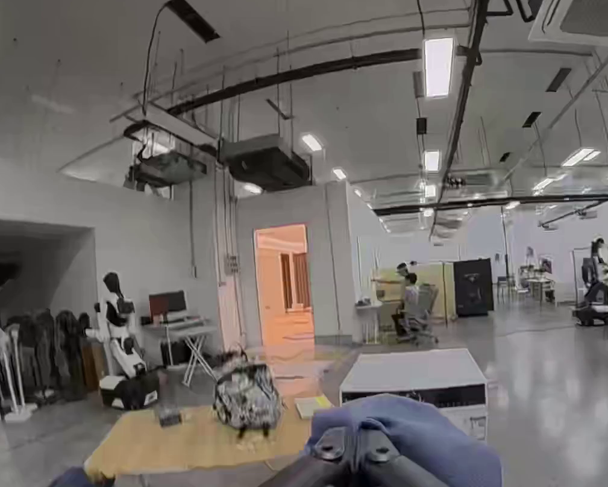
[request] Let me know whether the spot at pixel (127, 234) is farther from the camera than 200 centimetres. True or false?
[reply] true
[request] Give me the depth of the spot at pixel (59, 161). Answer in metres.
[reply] Close to 5.42 metres.
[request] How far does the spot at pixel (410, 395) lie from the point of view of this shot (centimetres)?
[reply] About 116 centimetres from the camera.
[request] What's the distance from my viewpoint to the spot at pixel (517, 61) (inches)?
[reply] I'd estimate 209 inches.
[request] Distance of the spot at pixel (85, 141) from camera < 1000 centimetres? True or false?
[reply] true
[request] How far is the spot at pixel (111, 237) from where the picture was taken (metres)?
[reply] Somewhere near 5.02 metres.
